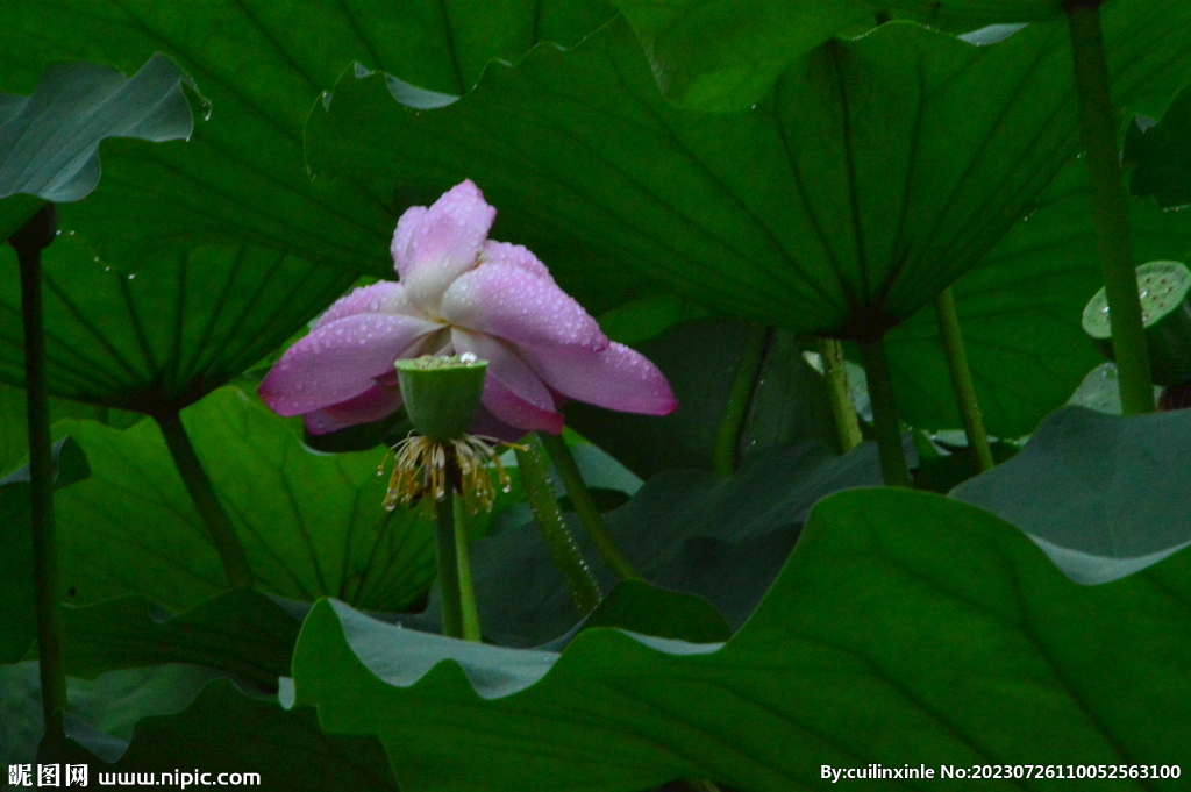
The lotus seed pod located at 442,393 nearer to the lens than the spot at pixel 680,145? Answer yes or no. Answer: Yes
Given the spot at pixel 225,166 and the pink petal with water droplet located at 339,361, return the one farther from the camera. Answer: The spot at pixel 225,166.
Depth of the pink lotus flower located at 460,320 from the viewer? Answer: Estimated at 84.2 centimetres.
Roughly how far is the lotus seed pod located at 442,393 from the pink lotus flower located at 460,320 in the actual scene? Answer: Somewhere around 6.7 centimetres.
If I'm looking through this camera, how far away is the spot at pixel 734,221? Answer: Roughly 95.2 centimetres from the viewpoint.
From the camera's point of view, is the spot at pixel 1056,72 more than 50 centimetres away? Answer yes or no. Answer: Yes
